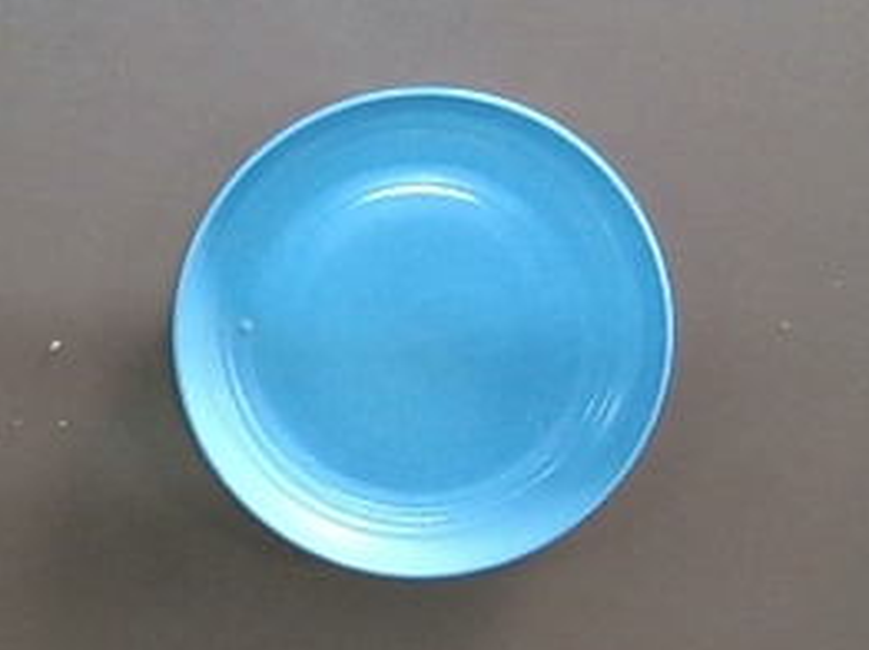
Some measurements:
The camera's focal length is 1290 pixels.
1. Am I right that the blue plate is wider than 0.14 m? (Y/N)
Y
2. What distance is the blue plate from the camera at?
0.527 m, roughly.
